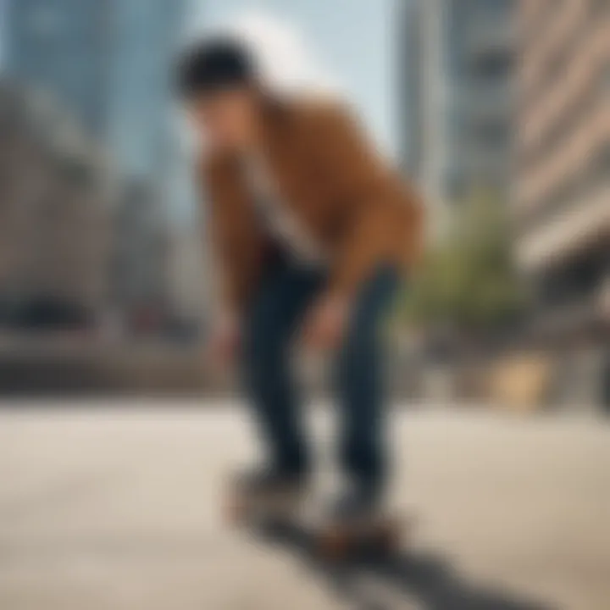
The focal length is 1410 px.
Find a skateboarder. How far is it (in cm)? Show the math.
Location: (301, 262)
Edge pixels: (240, 45), (348, 519)
Span in the image = sqrt((348 - 240)^2 + (519 - 45)^2) = 486 px
Physical span: about 153.1 cm
Depth = focal length * physical span / span in the image = 1410 * 153.1 / 486 = 444.2 cm
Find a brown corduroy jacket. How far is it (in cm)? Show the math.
Location: (316, 199)
Edge pixels: (207, 197), (419, 202)
Span in the image = sqrt((419 - 207)^2 + (202 - 197)^2) = 212 px
Physical span: about 66.3 cm
Depth = focal length * physical span / span in the image = 1410 * 66.3 / 212 = 441.0 cm
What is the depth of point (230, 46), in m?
4.444
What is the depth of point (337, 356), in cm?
431.3
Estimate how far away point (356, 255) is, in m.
4.266
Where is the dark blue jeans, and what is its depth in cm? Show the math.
Location: (349, 371)
Edge pixels: (285, 261), (368, 491)
Span in the image = sqrt((368 - 285)^2 + (491 - 261)^2) = 245 px
Physical span: about 79.5 cm
Depth = focal length * physical span / span in the image = 1410 * 79.5 / 245 = 457.5 cm
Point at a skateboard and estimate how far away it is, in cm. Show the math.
Location: (316, 526)
Edge pixels: (228, 504), (401, 543)
Span in the image = sqrt((401 - 228)^2 + (543 - 504)^2) = 177 px
Physical span: about 52.2 cm
Depth = focal length * physical span / span in the image = 1410 * 52.2 / 177 = 415.8 cm
